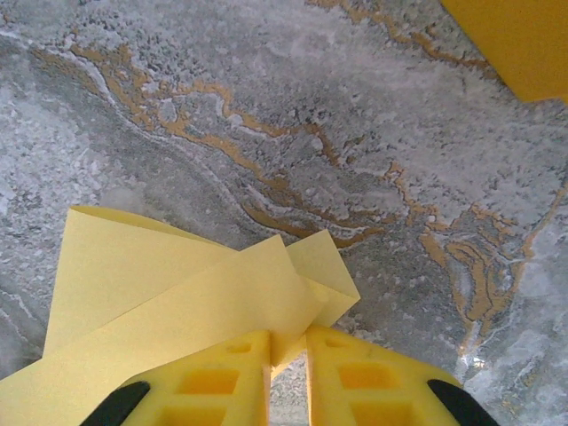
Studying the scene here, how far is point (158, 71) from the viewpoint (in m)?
0.083

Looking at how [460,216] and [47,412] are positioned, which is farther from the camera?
[47,412]

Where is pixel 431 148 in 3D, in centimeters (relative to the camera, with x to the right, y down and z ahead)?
(3.4, -1.5, 8.0)

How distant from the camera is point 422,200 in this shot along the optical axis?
0.272 feet

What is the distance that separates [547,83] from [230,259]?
7.6cm

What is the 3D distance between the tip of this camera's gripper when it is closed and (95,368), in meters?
0.056

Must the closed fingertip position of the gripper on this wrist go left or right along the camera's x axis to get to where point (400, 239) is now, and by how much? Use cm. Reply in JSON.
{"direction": "right", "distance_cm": 2.8}

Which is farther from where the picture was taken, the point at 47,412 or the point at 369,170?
the point at 47,412

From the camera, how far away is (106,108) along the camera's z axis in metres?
0.086

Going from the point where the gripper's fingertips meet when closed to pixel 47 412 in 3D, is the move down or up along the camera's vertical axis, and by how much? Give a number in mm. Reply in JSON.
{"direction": "down", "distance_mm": 25}

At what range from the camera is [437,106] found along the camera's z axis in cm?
7.8

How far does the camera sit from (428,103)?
7.8 centimetres

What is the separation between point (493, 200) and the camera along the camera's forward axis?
0.266 feet

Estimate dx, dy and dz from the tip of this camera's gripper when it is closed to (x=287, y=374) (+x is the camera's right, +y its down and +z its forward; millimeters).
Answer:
(0, 10, 4)

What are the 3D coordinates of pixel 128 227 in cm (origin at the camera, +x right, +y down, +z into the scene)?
(-4.0, 0.4, 8.7)

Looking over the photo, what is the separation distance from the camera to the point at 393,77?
78 mm

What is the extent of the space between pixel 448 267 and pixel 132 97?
0.089 meters

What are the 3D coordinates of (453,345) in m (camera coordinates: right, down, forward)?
(0.044, 0.035, 0.090)

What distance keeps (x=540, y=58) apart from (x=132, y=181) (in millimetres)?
92

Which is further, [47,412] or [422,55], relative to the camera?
[47,412]

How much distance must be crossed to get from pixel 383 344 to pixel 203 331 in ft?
0.157

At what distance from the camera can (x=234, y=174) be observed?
87mm

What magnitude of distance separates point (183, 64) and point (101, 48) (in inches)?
0.82

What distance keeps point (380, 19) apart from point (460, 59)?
20 mm

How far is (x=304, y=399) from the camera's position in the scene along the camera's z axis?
0.324 feet
